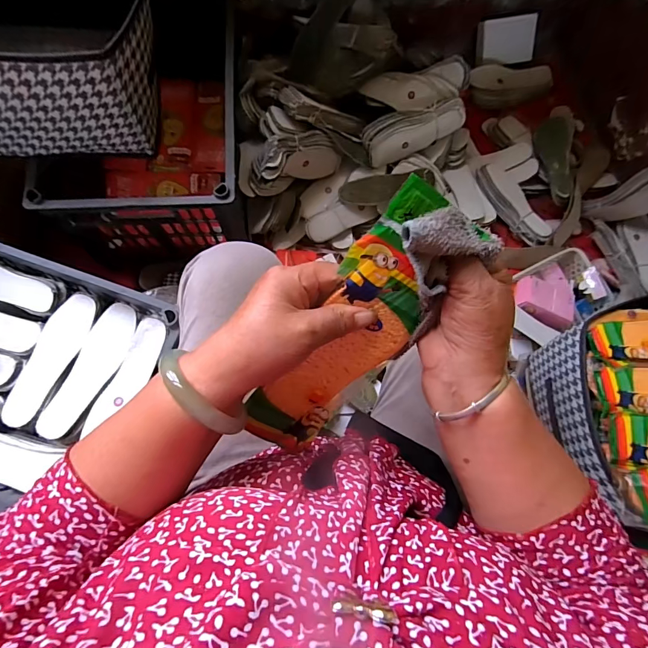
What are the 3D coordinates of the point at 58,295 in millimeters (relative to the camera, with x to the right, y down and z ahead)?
(-441, -45, 649)

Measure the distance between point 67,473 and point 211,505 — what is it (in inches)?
4.14

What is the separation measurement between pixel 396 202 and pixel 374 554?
0.21 m

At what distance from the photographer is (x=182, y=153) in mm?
912

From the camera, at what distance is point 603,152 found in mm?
1034

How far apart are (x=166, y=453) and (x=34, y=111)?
0.57m

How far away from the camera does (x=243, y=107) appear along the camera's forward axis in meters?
0.78

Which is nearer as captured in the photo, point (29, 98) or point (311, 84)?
point (29, 98)

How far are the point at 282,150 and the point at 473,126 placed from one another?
60.9cm

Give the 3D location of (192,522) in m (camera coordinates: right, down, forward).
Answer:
(-0.079, 0.121, 0.227)

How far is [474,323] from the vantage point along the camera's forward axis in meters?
0.25

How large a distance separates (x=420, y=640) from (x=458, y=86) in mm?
1042

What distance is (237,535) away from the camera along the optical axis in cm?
21.5

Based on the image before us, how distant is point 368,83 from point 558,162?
1.638 feet

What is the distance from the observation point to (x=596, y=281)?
2.731 feet

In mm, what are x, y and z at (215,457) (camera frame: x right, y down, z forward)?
(-110, 137, 385)

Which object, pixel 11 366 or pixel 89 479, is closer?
pixel 89 479

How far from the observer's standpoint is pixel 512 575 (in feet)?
0.70

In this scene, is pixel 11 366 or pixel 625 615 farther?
pixel 11 366

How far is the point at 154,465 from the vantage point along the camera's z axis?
0.841ft

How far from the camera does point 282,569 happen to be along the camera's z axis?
7.34 inches

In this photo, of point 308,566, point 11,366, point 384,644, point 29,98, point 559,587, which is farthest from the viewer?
point 11,366

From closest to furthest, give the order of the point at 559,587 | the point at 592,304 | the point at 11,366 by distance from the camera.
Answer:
the point at 559,587
the point at 11,366
the point at 592,304
